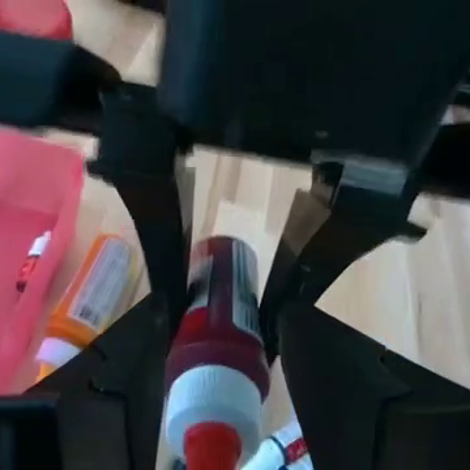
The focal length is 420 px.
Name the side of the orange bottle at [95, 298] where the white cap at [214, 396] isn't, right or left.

Left

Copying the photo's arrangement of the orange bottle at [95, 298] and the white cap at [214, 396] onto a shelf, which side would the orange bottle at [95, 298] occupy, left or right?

Left

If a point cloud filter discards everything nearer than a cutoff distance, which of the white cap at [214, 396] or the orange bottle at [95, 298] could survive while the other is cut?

The orange bottle

